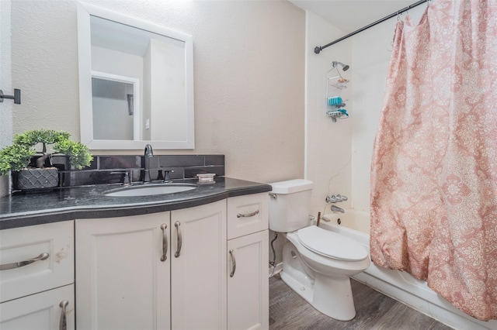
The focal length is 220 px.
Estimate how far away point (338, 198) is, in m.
2.26
